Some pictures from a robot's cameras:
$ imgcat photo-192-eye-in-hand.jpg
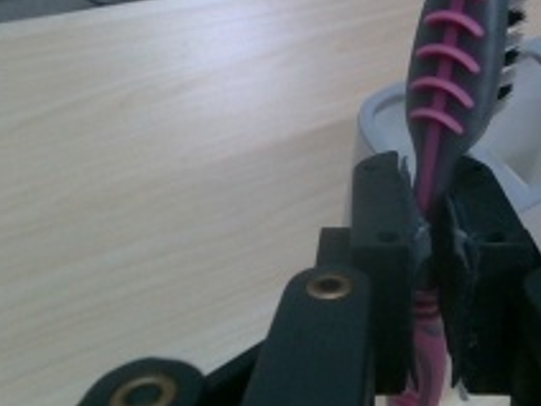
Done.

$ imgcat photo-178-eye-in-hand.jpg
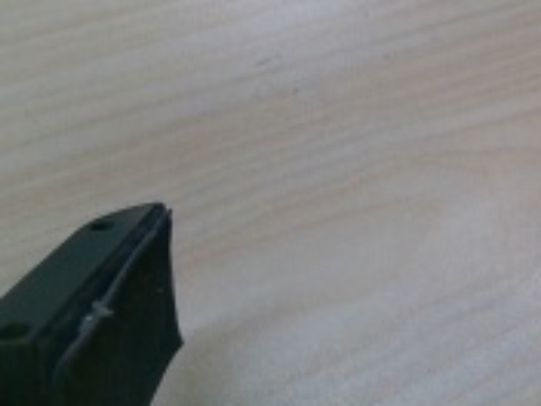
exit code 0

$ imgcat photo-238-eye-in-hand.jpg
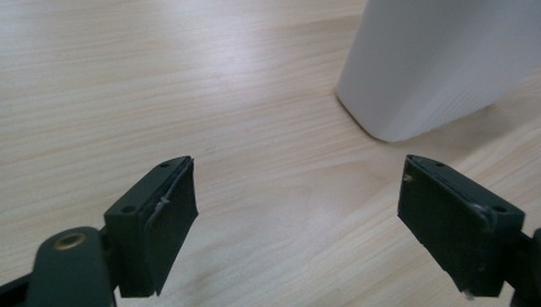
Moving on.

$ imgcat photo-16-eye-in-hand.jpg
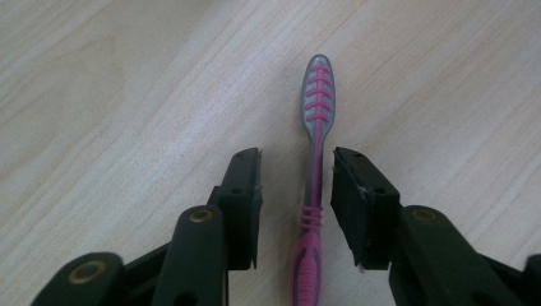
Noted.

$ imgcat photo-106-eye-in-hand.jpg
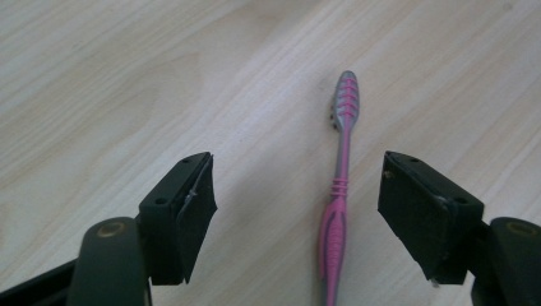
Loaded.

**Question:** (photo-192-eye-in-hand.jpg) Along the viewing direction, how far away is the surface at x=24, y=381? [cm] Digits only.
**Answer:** 27.4

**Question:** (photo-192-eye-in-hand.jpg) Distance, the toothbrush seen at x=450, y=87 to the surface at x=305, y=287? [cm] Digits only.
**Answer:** 3.8

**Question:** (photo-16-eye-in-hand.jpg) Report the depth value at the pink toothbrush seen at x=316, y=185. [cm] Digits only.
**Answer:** 9.3

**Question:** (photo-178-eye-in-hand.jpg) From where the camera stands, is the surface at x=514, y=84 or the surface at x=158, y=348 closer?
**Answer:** surface at x=158, y=348

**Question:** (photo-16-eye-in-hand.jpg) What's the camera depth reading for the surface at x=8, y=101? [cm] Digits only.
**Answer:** 11.3

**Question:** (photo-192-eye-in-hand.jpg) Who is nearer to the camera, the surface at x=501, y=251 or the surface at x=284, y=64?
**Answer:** surface at x=501, y=251

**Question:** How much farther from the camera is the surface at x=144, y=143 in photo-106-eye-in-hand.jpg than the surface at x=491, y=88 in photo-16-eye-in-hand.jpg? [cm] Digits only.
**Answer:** 2.4

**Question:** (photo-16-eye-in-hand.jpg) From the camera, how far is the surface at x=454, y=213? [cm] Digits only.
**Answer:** 12.5

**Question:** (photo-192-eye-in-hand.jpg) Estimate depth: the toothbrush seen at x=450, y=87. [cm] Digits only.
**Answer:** 8.2

